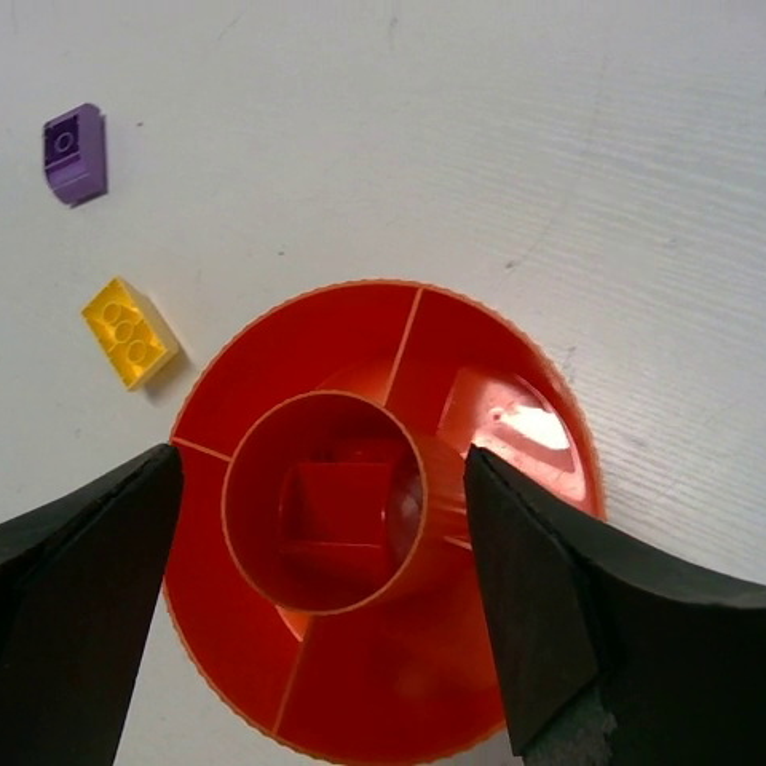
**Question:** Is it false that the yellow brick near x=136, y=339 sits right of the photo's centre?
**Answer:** Yes.

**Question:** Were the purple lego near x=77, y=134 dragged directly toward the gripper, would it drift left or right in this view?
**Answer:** Right.

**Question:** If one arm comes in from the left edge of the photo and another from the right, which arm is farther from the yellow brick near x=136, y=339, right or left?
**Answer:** Right.

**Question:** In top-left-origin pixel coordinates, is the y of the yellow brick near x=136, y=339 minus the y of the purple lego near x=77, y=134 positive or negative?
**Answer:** Positive.

